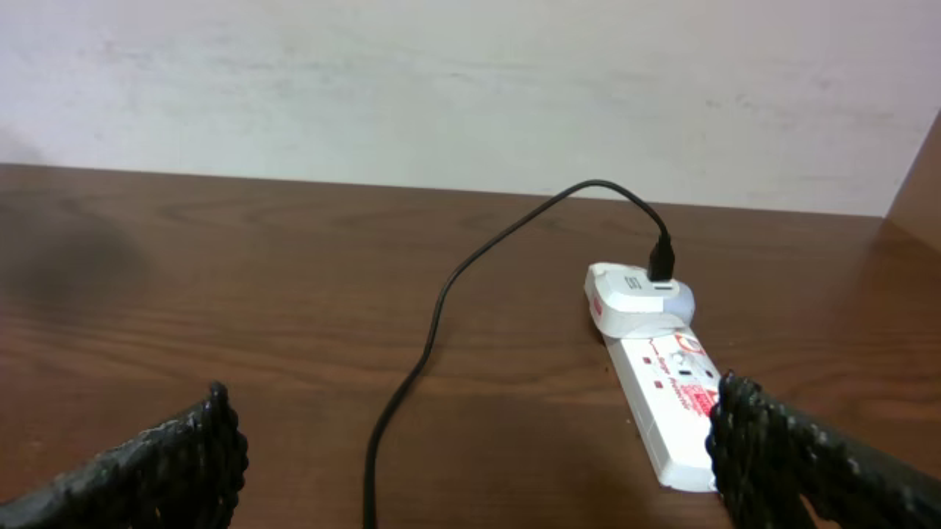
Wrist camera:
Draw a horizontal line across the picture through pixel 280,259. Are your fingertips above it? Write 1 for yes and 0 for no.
0

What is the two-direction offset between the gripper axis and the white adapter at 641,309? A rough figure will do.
12 centimetres right, then 10 centimetres down

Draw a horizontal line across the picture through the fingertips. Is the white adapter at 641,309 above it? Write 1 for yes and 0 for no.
1

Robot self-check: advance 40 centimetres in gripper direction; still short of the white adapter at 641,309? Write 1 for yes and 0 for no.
0

